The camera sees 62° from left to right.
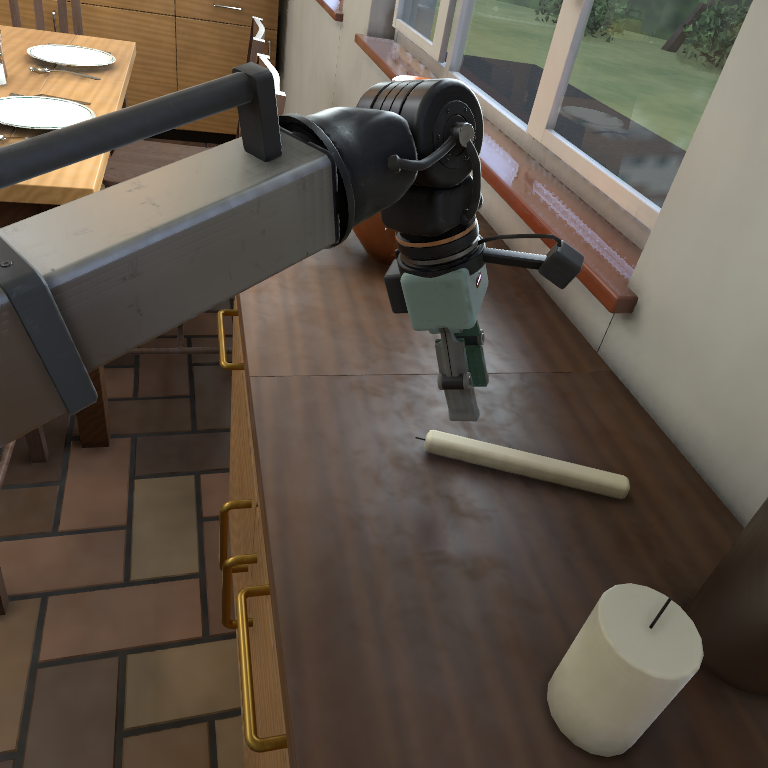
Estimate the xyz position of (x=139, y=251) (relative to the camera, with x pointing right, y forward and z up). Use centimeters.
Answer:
(-11.6, 30.3, 6.3)

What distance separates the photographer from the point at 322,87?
256.6 cm

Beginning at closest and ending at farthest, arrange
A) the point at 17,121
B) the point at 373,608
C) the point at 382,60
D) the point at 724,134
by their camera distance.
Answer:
the point at 373,608, the point at 724,134, the point at 17,121, the point at 382,60

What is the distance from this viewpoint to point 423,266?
1.566 ft

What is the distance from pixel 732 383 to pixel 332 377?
40.6cm

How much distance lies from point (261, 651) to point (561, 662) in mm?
438

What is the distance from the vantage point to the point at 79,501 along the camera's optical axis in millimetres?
1588

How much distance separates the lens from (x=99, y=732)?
118.2 centimetres

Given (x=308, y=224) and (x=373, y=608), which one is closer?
(x=308, y=224)

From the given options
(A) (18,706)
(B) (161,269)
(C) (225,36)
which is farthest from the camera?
(C) (225,36)

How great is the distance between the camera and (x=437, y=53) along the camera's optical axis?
1.54m

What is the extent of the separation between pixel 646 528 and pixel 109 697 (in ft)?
3.65

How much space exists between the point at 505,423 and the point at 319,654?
0.33 meters

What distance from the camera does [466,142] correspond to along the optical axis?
0.42 meters

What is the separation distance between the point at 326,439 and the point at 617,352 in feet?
1.33

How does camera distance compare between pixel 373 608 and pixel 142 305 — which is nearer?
pixel 142 305

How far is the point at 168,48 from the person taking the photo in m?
3.40

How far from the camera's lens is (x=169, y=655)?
1318mm

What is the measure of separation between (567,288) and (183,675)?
1058mm

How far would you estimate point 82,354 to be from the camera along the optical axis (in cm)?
31.0

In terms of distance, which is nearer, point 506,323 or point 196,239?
point 196,239

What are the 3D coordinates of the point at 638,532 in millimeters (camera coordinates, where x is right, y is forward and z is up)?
(233, 584, -136)

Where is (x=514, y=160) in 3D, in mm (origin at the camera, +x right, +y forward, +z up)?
(231, 1130, 396)
